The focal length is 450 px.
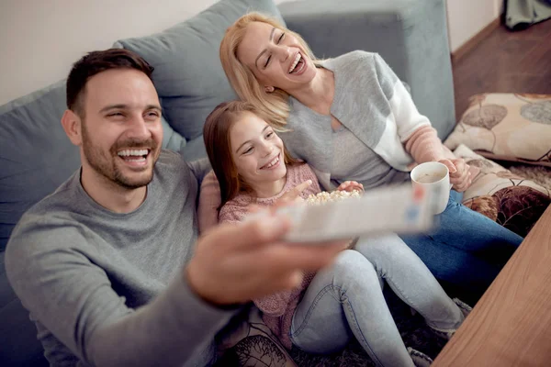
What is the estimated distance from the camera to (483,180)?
153 cm

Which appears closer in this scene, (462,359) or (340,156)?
(462,359)

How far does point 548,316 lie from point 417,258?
35 cm

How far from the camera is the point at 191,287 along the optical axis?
1.78 ft

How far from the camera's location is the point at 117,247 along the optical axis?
973 mm

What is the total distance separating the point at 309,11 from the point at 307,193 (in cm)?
112

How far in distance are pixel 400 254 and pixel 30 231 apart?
0.81m

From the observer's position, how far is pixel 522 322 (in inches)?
32.7

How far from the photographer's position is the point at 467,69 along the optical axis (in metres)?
3.17

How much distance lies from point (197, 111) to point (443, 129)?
3.70 ft

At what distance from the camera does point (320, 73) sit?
55.3 inches

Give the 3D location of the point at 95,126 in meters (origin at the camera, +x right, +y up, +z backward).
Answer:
(-0.39, 0.13, -0.99)

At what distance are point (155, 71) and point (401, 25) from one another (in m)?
0.95

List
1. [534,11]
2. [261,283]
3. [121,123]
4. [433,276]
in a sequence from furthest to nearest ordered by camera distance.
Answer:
1. [534,11]
2. [433,276]
3. [121,123]
4. [261,283]

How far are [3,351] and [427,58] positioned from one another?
178 centimetres

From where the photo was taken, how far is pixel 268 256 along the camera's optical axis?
49 cm

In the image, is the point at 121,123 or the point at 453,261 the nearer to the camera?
the point at 121,123

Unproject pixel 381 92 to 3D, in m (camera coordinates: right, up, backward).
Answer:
(0.32, 0.27, -1.36)

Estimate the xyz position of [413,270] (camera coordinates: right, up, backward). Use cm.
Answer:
(34, -21, -110)

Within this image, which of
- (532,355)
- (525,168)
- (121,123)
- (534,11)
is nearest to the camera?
(532,355)

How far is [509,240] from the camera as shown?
1188 millimetres

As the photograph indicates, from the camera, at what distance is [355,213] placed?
1.73 feet

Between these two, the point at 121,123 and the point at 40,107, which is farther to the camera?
the point at 40,107
